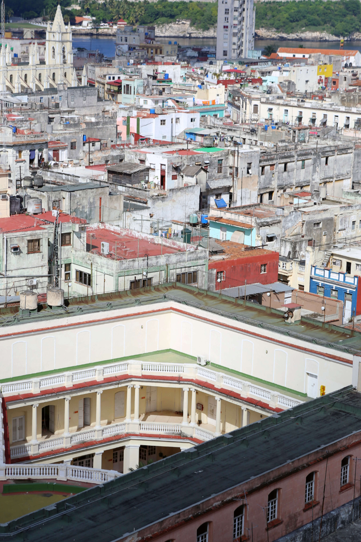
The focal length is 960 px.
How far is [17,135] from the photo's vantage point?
54282 mm

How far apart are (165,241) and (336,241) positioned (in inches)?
556

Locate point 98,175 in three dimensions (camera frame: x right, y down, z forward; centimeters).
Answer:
(-445, -520, 5206)

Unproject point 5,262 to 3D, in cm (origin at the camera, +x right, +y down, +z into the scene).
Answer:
(-647, -31, 3545)

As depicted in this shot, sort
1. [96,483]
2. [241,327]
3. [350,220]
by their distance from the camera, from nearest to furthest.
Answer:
[96,483] < [241,327] < [350,220]

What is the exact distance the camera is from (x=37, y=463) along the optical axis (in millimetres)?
24147

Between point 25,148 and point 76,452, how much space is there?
30.1 m

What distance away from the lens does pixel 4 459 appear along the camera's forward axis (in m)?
21.7

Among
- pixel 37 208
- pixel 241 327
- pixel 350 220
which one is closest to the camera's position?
pixel 241 327

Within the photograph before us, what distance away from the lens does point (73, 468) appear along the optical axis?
22.0 m

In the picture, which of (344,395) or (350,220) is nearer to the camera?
(344,395)

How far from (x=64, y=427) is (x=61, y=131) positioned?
121 feet

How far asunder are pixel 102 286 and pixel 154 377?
6.77 metres

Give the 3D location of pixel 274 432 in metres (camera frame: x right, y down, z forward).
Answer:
(2.09, 3.59, 21.49)

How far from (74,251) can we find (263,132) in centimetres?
3413

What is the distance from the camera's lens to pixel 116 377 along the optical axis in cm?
2827

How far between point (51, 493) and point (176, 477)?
308cm

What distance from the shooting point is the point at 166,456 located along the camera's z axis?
1033 inches

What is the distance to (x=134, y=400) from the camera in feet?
95.0

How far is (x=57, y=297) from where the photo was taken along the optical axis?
92.6 feet

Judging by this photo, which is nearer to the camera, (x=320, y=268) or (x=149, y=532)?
(x=149, y=532)

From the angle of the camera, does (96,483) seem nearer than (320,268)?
Yes

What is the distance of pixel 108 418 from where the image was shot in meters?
29.4
